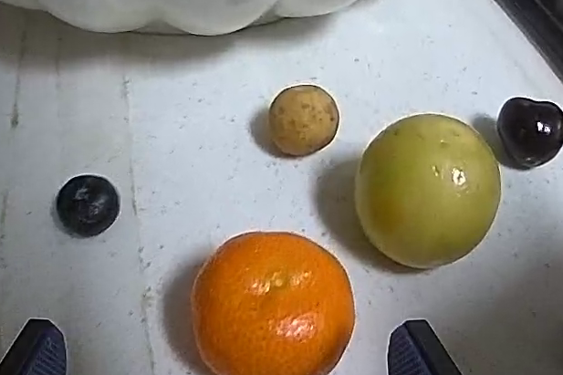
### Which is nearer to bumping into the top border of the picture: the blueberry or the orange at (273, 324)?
the blueberry

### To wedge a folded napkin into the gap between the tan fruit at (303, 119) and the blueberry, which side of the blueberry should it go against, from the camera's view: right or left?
right

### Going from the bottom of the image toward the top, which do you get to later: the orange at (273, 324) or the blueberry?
the blueberry

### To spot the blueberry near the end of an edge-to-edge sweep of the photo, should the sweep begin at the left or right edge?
right

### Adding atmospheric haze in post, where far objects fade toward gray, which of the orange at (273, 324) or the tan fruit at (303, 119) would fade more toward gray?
the tan fruit

